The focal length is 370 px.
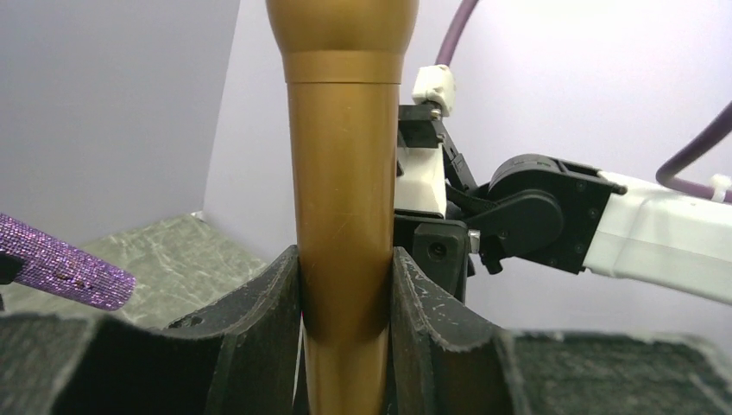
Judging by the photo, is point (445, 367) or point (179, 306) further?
point (179, 306)

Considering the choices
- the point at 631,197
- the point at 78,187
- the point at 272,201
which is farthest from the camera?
the point at 272,201

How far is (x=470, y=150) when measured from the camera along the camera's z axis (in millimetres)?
556

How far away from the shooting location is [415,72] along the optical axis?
56.6cm

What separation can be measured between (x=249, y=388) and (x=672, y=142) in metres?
0.57

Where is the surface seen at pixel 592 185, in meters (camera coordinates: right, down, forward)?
(0.126, -0.013, 0.204)

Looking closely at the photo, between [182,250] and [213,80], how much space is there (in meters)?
0.32

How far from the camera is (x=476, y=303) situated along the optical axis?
0.60 meters

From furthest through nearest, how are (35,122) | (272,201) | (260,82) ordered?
(272,201) > (260,82) > (35,122)

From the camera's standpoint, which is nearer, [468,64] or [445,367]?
[445,367]

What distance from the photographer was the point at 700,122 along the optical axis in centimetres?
44.1

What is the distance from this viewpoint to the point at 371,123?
0.10 m

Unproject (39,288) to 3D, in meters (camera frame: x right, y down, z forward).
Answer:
(-0.246, 0.059, 0.278)

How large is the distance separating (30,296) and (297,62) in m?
0.60

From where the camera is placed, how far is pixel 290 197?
72.0 cm

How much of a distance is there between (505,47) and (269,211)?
0.51 m

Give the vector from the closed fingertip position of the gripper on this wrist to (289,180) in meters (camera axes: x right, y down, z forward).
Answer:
(-0.137, -0.074, 0.561)

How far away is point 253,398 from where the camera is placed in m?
0.07

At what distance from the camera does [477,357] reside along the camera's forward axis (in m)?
0.04

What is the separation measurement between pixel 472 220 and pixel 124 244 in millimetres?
640

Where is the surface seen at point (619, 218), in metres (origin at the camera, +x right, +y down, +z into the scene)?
(0.142, 0.005, 0.207)

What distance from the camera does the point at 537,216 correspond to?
208mm

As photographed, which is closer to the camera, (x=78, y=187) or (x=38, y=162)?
(x=38, y=162)

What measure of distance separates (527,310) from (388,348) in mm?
503

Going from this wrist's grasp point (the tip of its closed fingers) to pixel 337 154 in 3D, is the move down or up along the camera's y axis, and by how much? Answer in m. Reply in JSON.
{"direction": "up", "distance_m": 0.033}

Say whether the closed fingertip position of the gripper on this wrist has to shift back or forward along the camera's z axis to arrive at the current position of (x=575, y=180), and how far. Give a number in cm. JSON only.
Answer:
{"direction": "forward", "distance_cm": 5.7}

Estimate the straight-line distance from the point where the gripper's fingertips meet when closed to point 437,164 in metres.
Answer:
0.07
